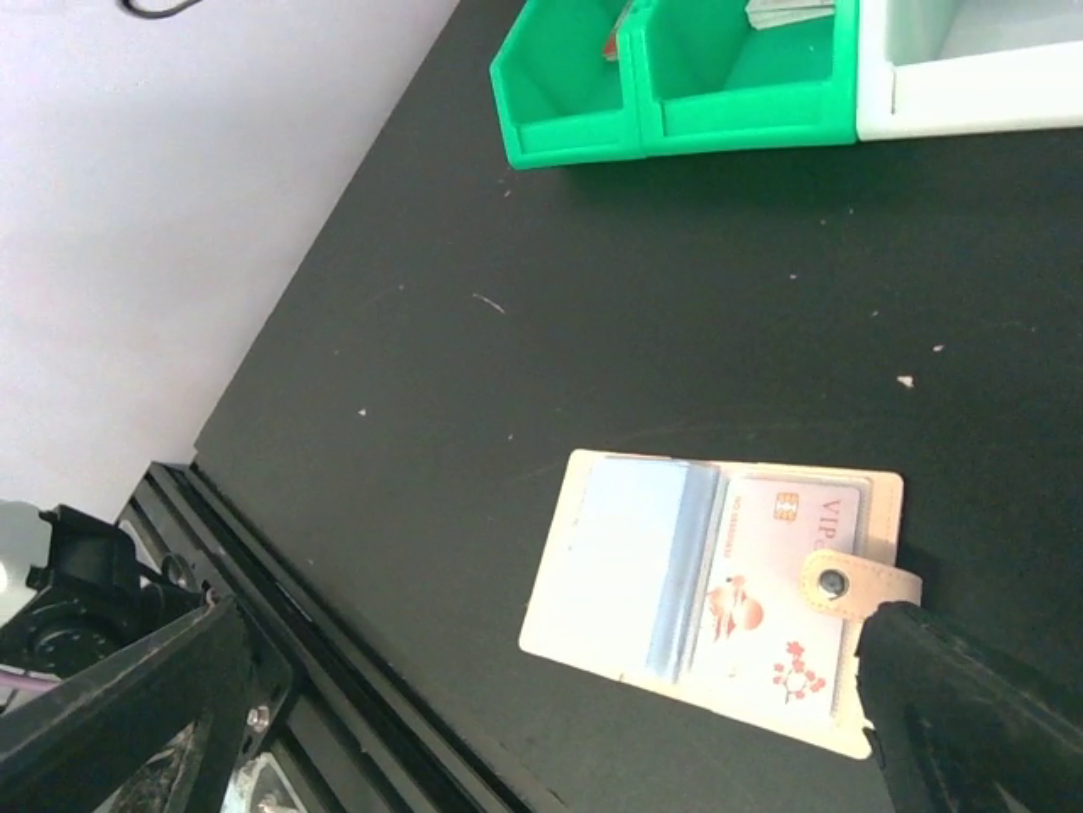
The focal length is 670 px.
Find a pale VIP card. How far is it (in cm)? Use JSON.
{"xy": [769, 651], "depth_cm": 25.3}
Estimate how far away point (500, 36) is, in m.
0.635
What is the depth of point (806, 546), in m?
0.261
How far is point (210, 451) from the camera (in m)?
0.635
